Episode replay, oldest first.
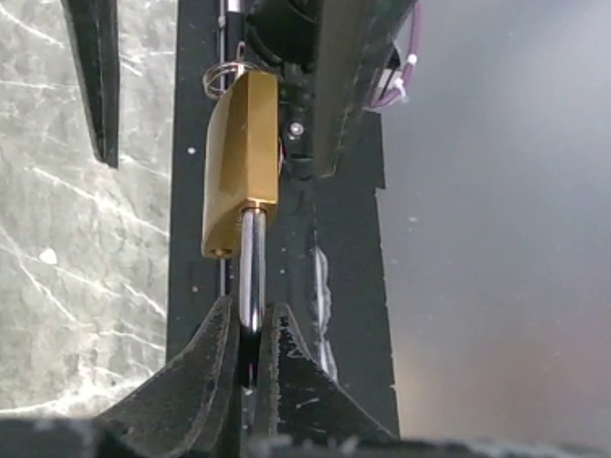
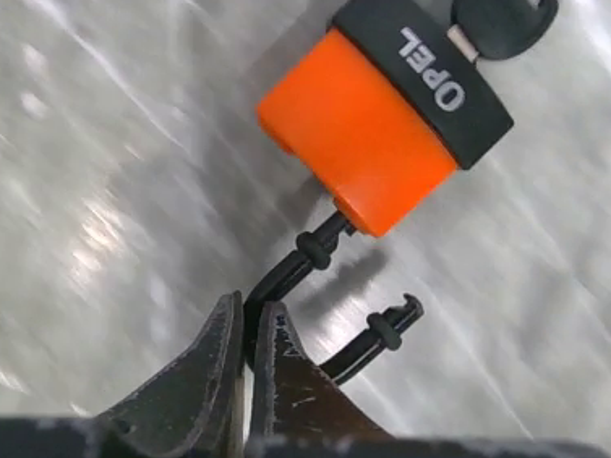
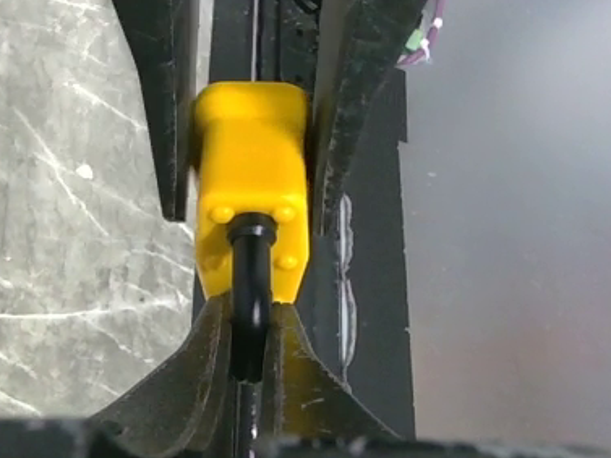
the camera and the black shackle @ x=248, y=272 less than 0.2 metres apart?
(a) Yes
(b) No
a
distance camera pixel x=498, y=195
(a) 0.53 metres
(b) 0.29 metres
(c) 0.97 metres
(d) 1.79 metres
a
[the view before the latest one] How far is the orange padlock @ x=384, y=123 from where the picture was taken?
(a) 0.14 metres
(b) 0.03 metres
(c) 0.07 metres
a
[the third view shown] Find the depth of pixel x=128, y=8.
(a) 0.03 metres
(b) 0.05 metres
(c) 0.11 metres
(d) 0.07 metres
c
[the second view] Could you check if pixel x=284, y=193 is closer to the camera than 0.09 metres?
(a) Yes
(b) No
b
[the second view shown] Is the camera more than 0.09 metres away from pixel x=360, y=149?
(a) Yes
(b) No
a
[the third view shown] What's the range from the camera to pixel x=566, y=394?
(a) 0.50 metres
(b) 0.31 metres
a
